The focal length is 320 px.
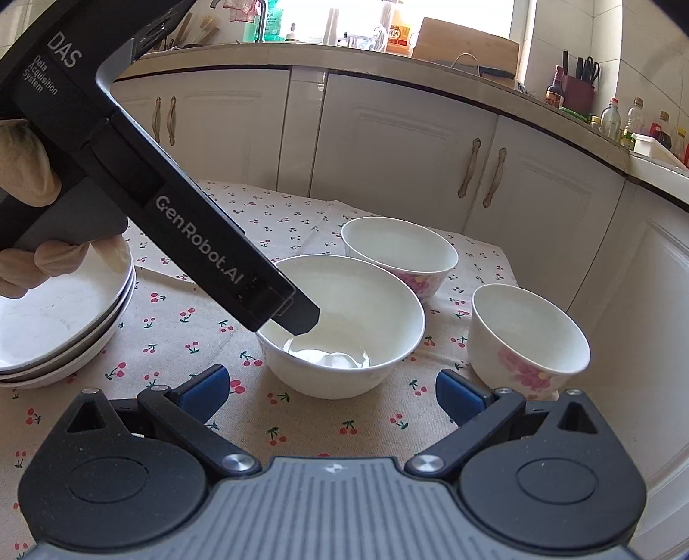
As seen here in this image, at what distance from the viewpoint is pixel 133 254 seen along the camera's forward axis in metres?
0.31

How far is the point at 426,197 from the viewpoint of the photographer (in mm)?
689

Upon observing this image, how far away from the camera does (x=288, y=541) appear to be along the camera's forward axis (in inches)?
1.48

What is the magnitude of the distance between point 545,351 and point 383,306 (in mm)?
155

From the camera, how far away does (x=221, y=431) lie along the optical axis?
0.17m

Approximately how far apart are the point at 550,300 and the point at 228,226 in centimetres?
88.3

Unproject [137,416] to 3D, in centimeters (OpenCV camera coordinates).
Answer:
(-5.7, 3.5, 7.6)

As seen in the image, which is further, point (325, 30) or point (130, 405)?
point (325, 30)

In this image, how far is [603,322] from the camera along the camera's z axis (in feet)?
1.81

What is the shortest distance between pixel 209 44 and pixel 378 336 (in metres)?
1.43

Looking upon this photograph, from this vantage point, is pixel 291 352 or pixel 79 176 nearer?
pixel 79 176

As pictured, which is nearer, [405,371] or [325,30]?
[405,371]

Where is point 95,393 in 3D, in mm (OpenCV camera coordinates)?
(-70, 29, 73)

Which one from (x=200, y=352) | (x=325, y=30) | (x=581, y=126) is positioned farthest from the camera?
(x=325, y=30)

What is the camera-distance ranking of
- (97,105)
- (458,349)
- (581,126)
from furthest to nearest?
(581,126)
(458,349)
(97,105)

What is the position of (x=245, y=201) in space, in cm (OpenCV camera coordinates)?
(-13.6, -14.5, 46.9)

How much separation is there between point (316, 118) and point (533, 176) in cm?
50.8

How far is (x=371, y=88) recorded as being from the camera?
584mm

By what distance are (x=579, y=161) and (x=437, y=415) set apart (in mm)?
703

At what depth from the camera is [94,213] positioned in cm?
9.8

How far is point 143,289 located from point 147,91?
2.615 ft

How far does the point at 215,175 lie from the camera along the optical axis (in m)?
0.78

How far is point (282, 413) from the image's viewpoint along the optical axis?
0.616 ft
